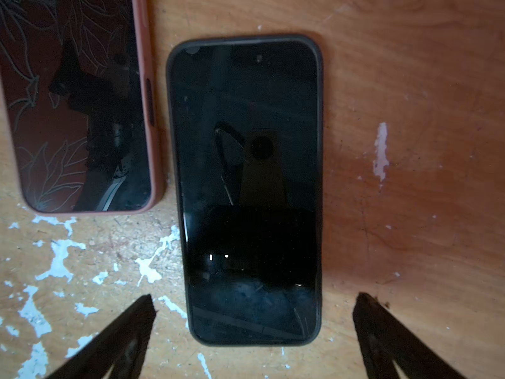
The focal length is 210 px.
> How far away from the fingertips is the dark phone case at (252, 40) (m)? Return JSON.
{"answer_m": 0.115}
